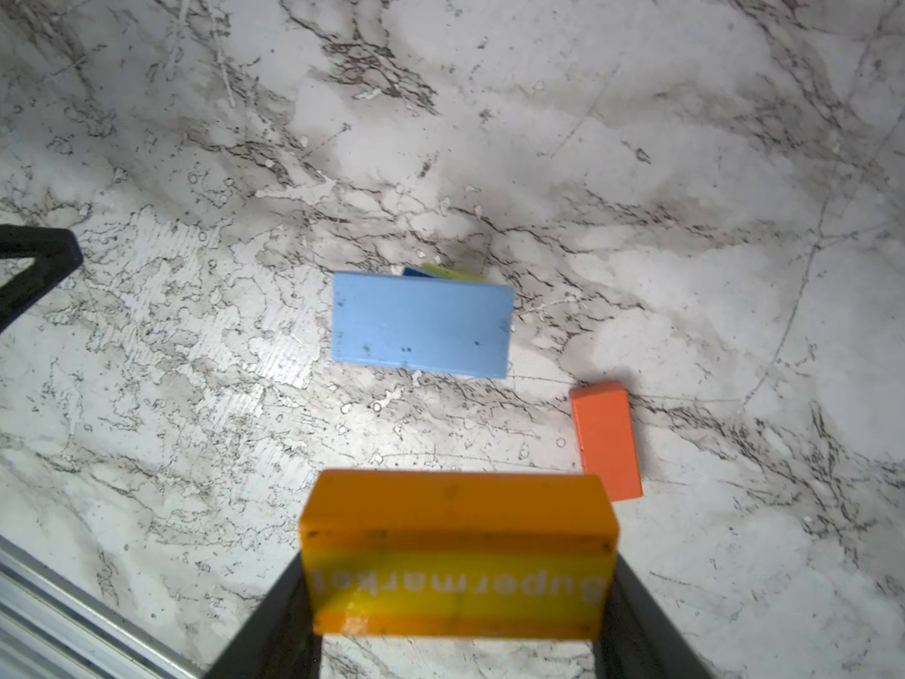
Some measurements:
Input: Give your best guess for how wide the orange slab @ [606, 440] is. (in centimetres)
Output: 3.0 cm
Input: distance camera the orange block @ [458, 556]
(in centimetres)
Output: 7.4 cm
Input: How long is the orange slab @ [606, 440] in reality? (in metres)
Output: 0.063 m
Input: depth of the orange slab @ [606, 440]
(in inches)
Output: 9.1 in
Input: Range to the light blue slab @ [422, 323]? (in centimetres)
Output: 14.0 cm
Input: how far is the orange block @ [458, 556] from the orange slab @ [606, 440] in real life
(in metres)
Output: 0.178 m
